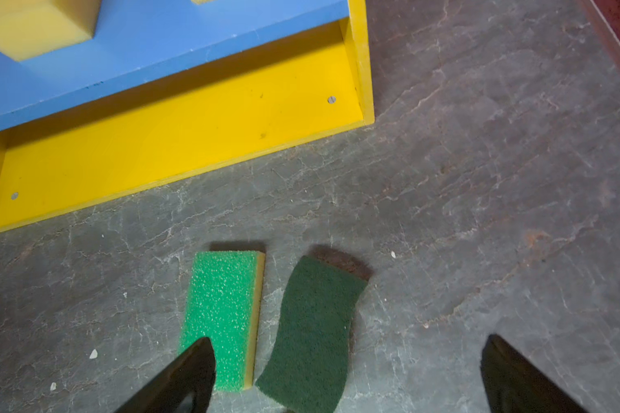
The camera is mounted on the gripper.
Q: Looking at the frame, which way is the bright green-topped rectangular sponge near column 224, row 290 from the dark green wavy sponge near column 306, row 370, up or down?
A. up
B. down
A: A
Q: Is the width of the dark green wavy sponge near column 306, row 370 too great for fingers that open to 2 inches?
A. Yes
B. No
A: A
